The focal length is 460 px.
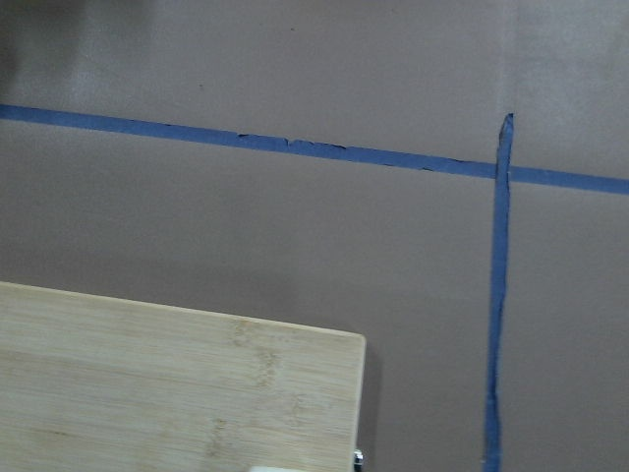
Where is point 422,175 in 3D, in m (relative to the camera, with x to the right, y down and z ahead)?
(0.066, -0.039, 0.284)

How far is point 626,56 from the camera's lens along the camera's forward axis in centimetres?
30.0

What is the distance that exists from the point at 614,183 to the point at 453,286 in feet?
0.401

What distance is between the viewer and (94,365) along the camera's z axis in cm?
24.6

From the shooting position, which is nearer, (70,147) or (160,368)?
(160,368)

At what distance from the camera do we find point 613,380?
0.856 ft

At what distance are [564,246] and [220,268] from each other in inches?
8.16

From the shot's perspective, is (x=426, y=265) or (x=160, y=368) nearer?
(x=160, y=368)

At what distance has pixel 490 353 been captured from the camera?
0.864ft

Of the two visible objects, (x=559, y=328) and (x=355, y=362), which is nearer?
(x=355, y=362)

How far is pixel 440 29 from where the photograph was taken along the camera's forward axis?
11.95 inches

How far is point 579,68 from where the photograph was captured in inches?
11.75

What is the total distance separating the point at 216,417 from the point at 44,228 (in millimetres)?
155

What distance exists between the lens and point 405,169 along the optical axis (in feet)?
0.934

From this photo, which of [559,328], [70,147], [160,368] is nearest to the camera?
[160,368]

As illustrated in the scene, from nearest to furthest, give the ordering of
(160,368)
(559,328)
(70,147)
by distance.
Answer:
(160,368), (559,328), (70,147)

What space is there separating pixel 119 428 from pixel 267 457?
0.261 feet

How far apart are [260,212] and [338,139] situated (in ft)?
0.222

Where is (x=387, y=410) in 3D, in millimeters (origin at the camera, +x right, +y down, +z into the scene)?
(41, 96, 256)

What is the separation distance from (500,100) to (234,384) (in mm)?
238

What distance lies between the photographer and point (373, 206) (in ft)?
0.918

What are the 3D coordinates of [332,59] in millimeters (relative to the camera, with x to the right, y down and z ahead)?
(12, -117, 299)

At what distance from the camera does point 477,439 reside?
0.833 feet
